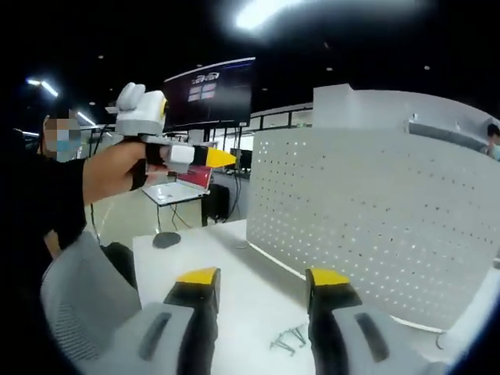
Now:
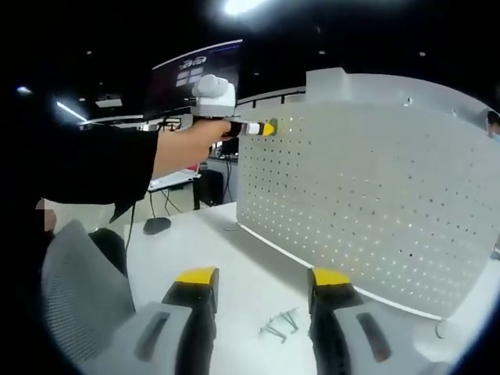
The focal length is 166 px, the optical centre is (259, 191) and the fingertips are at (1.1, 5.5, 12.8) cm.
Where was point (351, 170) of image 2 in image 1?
[355, 193]
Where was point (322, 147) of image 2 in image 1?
[326, 170]
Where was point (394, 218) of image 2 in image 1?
[397, 240]
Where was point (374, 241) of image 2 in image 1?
[379, 262]
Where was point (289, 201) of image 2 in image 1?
[299, 223]
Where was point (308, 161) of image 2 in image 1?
[313, 183]
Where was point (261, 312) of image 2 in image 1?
[270, 327]
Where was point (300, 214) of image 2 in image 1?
[310, 235]
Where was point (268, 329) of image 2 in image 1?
[278, 343]
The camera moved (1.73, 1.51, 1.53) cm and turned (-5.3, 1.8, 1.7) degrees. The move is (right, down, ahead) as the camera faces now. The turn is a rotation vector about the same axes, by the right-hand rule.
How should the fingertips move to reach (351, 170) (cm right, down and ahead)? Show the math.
In image 1: (355, 193)
Lens distortion: too large to triangulate
Depth ≈ 26.3 cm
Right of the camera ≈ 16.6 cm
Down from the camera ≈ -3.7 cm
From the fingertips = (right, down, depth) - fingertips = (16.6, -3.7, 26.3) - (1.1, 5.5, 12.8) = (15.5, -9.2, 13.5) cm
Between the fingers? no
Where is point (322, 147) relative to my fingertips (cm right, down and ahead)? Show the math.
In image 1: (326, 170)
Lens distortion: small
Corrected for the turn = (326, 170) rotated by (5.3, -1.8, -1.7) degrees = (320, 153)
Disparity in y = 153 - 147 = 6 px, too small to triangulate
Depth ≈ 29.9 cm
Right of the camera ≈ 12.3 cm
Down from the camera ≈ -8.6 cm
From the fingertips = (right, down, depth) - fingertips = (12.3, -8.6, 29.9) - (1.1, 5.5, 12.8) = (11.2, -14.1, 17.1) cm
Between the fingers? no
